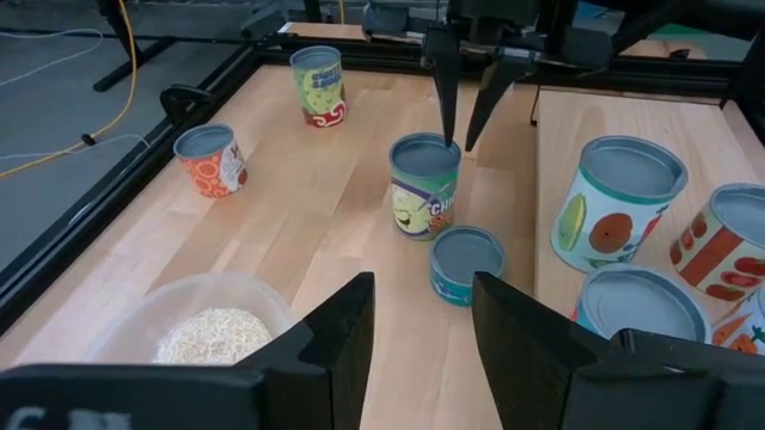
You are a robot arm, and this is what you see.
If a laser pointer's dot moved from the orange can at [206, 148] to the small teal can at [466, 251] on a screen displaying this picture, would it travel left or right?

right

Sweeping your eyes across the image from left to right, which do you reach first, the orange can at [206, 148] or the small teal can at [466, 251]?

the orange can

